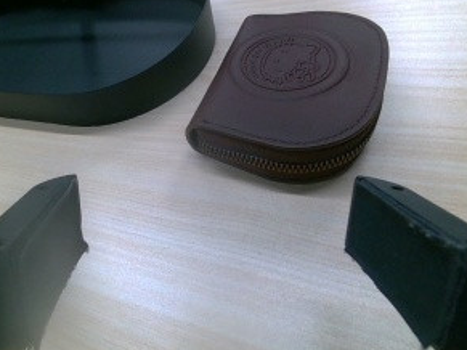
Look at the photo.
<question>Look at the brown zip pouch: is the black oval tray located at <68, 52> to its left or its right in the photo?</question>
<answer>Left.</answer>
<question>is the brown zip pouch more than 10 cm across
Yes or no?</question>
<answer>No.</answer>
<question>i need to know: does the black oval tray located at <68, 52> go farther from the camera or closer to the camera when it's moved to the brown zip pouch?</question>
<answer>Closer.</answer>
<question>Determine whether the black oval tray located at <68, 52> is down or up from the brown zip pouch in the image.</question>
<answer>Up.</answer>
